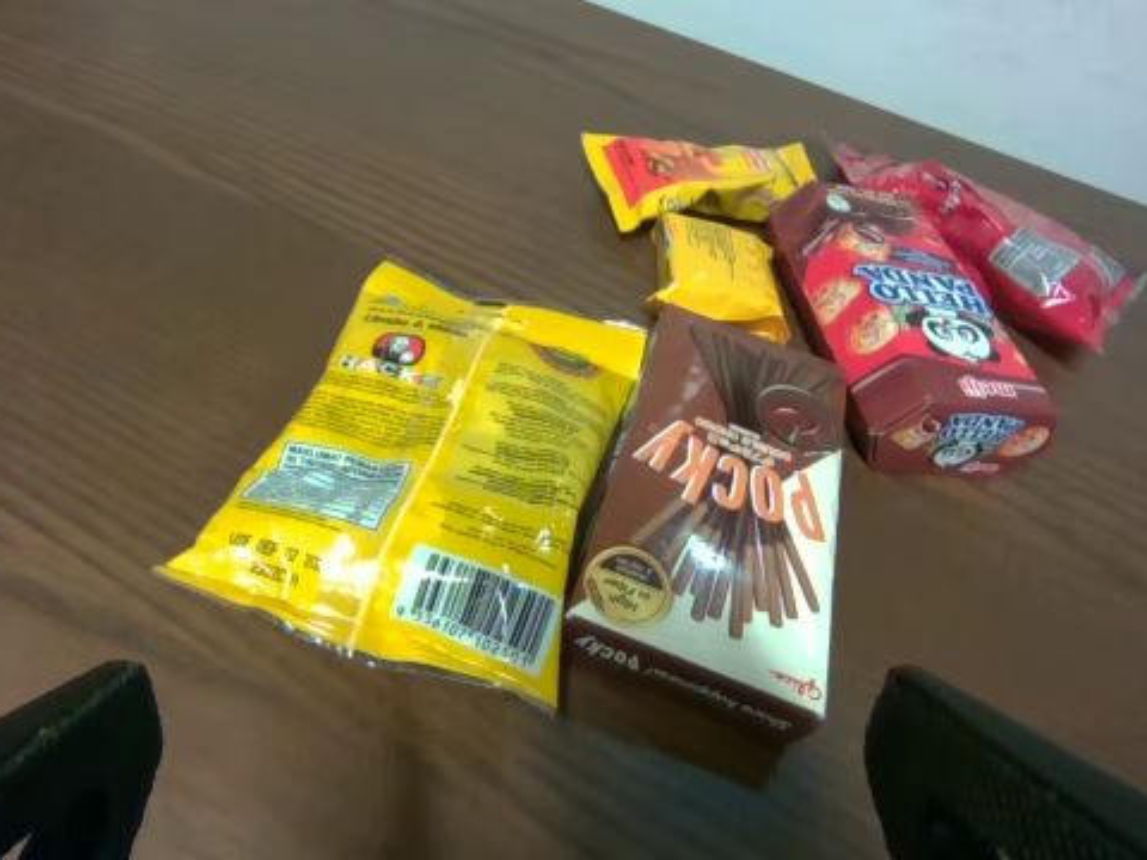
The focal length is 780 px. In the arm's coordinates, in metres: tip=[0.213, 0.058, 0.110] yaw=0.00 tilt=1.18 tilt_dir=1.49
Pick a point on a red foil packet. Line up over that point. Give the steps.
Red foil packet: at (1062, 287)
Where the gripper would land: below the image
Error right in the image ≈ 0.275 m
Error up in the image ≈ 0.247 m
Image right, in the arm's axes = (cos(yaw), sin(yaw)) = (cos(0.00), sin(0.00)) = (1.000, 0.000)
Image up, in the arm's axes = (-sin(yaw), cos(yaw)) = (0.000, 1.000)
Move = error right × image right + error up × image up = 0.275 × (1.000, 0.000) + 0.247 × (0.000, 1.000) = (0.275, 0.247) m
New position = tip + move = (0.213, 0.058) + (0.275, 0.247) = (0.488, 0.305) m
Distance to move = √(0.275² + 0.247²) = 0.370 m
Lined up already (within 0.02 m)? 0.370 ≥ 0.02, so no
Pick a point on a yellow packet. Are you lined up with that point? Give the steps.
Yellow packet: at (388, 536)
Where the gripper would land: below the image
Error right in the image ≈ -0.016 m
Error up in the image ≈ 0.083 m
Image right, in the arm's axes = (cos(yaw), sin(yaw)) = (cos(0.00), sin(0.00)) = (1.000, 0.000)
Image up, in the arm's axes = (-sin(yaw), cos(yaw)) = (0.000, 1.000)
Move = error right × image right + error up × image up = -0.016 × (1.000, 0.000) + 0.083 × (0.000, 1.000) = (-0.016, 0.083) m
New position = tip + move = (0.213, 0.058) + (-0.016, 0.083) = (0.197, 0.141) m
Distance to move = √((-0.016)² + 0.083²) = 0.085 m
Lined up (within 0.02 m)? 0.085 ≥ 0.02, so no
